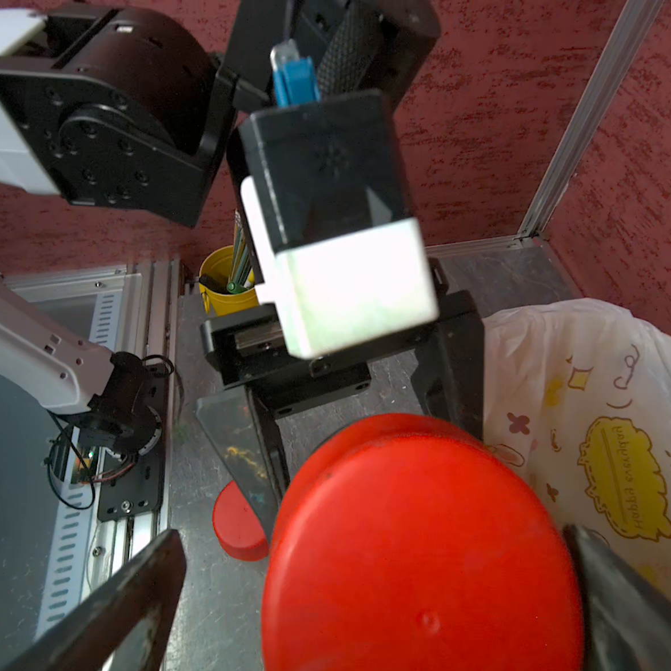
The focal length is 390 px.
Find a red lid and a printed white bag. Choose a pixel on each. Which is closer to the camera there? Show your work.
Red lid: pixel (420, 577), depth ~ 7.5 cm
Printed white bag: pixel (603, 427), depth ~ 33.6 cm
Comparison: 7.5 < 33.6
Answer: red lid
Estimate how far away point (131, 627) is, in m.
0.077
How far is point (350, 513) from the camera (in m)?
0.076
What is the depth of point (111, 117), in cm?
15.1
